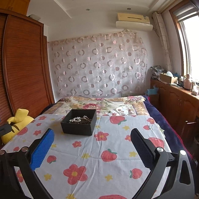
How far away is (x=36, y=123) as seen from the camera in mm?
437

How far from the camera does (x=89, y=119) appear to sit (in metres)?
0.433

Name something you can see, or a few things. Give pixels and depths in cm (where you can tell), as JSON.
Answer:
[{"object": "wooden cabinet", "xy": [184, 101]}, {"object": "box", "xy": [77, 129], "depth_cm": 34.7}]

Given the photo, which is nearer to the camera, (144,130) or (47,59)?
(144,130)

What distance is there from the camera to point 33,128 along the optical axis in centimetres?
39.0

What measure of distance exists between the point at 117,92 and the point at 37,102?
1.708m

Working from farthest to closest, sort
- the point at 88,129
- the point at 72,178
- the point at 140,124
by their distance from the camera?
1. the point at 140,124
2. the point at 88,129
3. the point at 72,178

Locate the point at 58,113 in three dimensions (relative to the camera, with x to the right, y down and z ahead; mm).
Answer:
(-484, 169, 1041)

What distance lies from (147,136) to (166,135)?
0.522 m

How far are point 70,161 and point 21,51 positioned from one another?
3.953 feet

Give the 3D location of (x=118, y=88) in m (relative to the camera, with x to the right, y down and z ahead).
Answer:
(0.444, -0.248, 2.197)

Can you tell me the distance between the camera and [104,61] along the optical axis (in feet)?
6.593

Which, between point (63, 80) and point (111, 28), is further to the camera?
point (63, 80)

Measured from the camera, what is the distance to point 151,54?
1839 millimetres

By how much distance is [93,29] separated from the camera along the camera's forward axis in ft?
5.805

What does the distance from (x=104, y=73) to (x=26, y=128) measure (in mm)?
1947

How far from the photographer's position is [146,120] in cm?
41.5

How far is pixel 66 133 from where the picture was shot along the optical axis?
0.364 m
